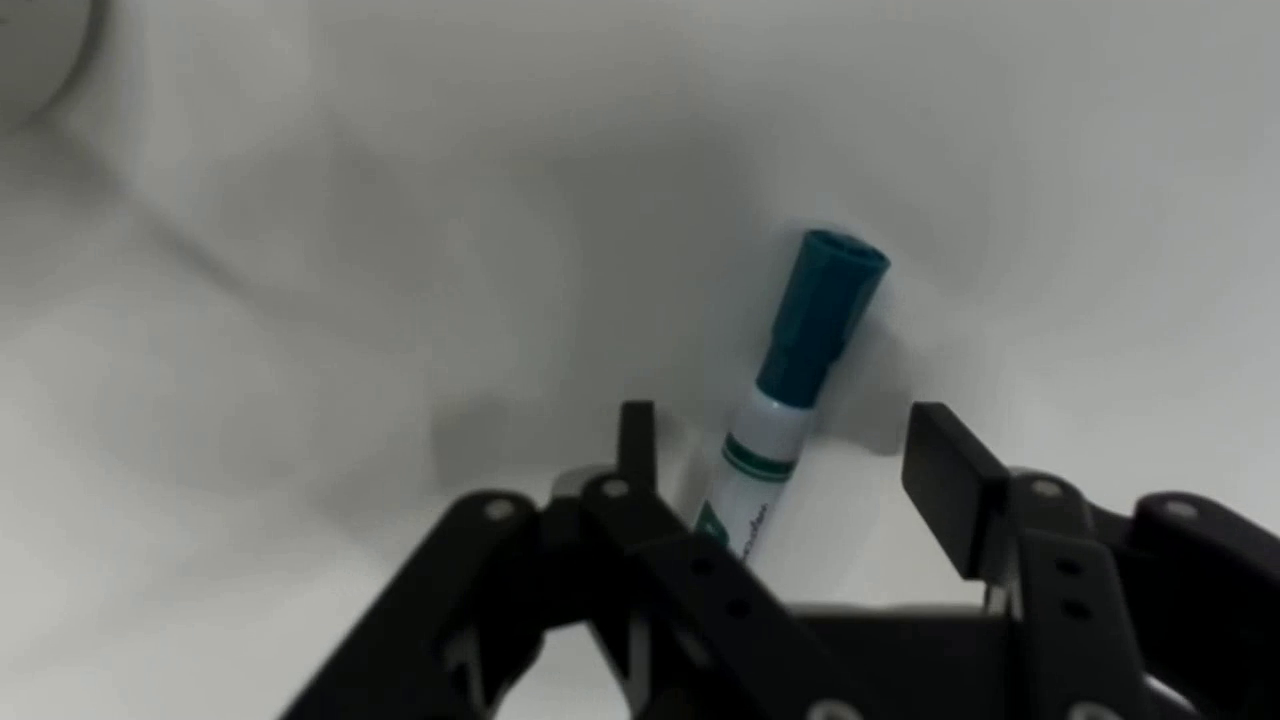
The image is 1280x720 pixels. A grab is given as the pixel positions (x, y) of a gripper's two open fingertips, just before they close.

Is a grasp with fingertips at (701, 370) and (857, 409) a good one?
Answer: Yes

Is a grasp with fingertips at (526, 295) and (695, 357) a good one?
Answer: No

